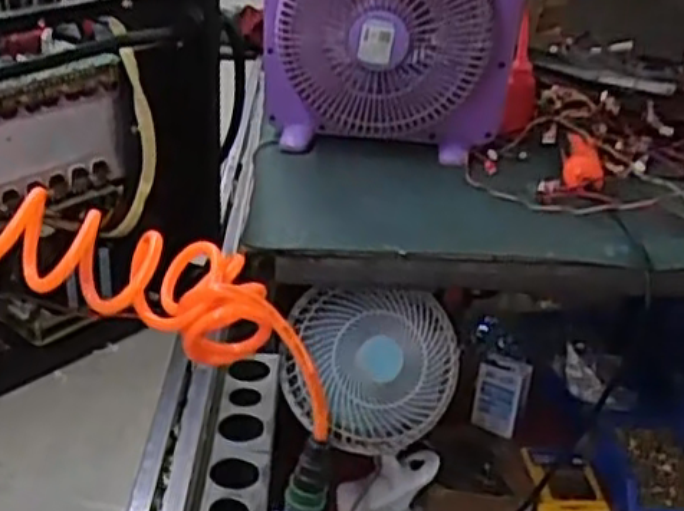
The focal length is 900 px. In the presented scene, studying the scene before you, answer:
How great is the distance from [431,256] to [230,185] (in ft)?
1.038

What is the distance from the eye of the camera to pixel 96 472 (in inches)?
25.39

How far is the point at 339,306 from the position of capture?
102.8cm

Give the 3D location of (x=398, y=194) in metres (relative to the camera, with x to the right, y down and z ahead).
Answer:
(0.064, -0.071, 1.079)

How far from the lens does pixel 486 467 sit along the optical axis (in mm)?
1232

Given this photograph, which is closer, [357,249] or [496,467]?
[357,249]

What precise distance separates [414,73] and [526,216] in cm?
22.4

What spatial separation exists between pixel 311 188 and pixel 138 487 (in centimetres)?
49.9

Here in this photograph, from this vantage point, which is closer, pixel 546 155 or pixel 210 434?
pixel 210 434

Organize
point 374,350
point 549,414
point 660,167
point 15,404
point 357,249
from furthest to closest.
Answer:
point 549,414, point 660,167, point 374,350, point 357,249, point 15,404

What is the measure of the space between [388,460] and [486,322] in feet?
1.303

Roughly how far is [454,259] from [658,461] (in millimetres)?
487

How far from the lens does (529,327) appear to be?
59.65 inches

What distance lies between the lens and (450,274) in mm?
977

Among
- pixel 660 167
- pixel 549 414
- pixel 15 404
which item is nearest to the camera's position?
pixel 15 404

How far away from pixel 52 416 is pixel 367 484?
538 mm

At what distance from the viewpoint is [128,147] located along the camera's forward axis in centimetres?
79.0

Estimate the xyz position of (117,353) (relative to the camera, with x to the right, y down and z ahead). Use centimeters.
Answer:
(-20.0, 8.7, 78.1)

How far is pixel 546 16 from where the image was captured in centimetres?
221.2

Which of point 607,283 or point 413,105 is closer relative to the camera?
point 607,283

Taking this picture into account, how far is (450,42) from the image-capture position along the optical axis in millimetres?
1105

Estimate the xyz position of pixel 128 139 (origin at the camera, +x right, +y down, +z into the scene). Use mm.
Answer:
(-189, -103, 787)

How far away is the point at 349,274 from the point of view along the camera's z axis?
3.170 feet
